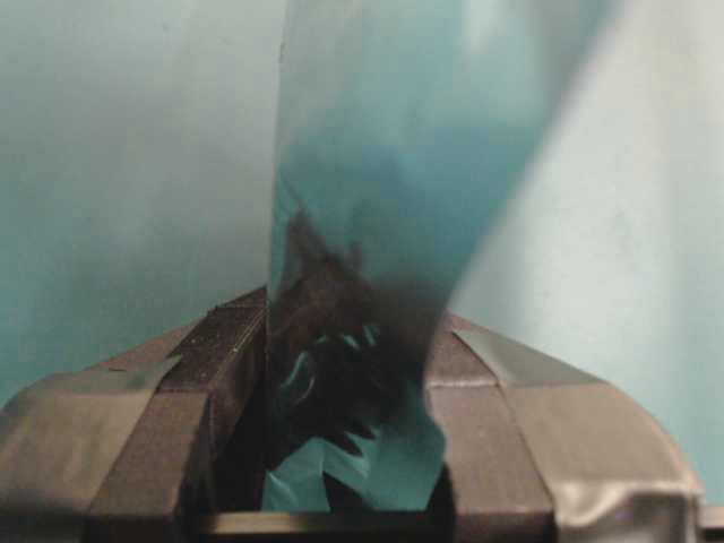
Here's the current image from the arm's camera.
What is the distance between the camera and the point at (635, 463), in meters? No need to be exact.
I'd estimate 0.07 meters.

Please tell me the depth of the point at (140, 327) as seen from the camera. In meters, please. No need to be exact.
About 0.17 meters from the camera.

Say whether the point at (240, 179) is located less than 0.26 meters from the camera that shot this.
yes

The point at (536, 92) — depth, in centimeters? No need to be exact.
Roughly 21 centimeters from the viewpoint.

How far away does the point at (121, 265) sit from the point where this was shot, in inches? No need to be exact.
Estimated at 7 inches.

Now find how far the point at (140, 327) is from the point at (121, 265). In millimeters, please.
Around 16 millimeters.

